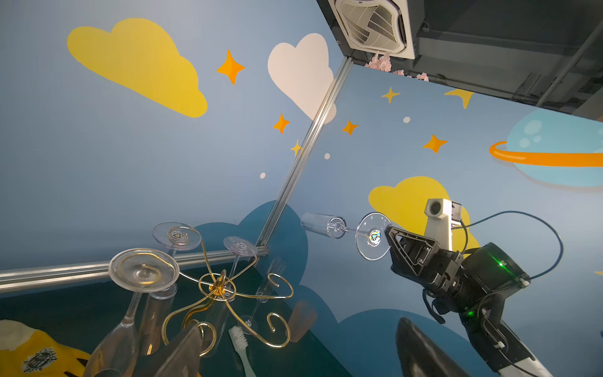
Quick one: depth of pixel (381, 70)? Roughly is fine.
approx. 80 cm
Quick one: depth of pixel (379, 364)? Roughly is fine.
approx. 74 cm
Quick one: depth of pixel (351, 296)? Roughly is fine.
approx. 81 cm
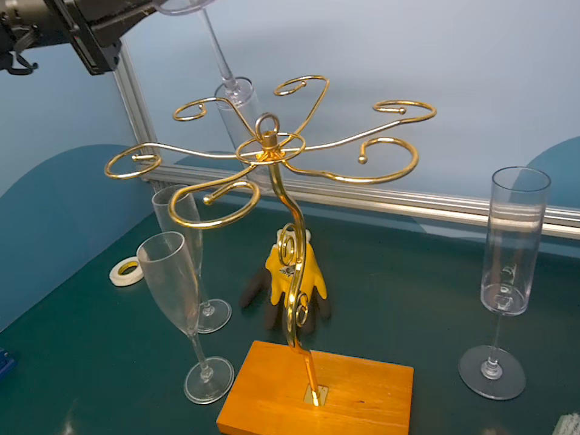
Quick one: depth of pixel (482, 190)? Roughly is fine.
approx. 67 cm
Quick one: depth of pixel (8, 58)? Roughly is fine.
approx. 37 cm
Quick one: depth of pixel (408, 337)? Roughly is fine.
approx. 56 cm
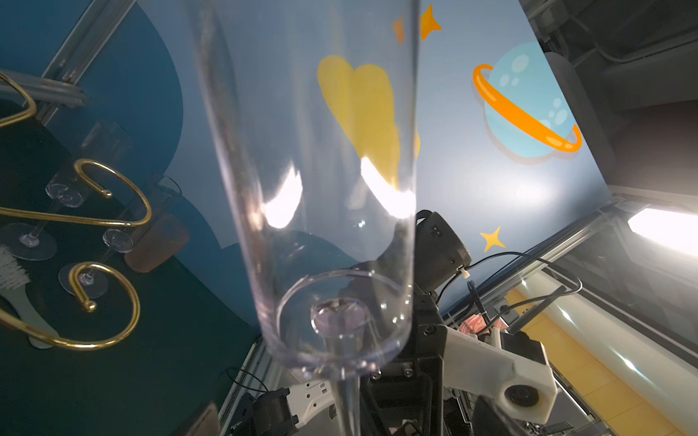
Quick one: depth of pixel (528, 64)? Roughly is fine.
approx. 66 cm
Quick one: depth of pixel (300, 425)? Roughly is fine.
approx. 45 cm
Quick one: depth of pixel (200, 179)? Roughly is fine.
approx. 71 cm
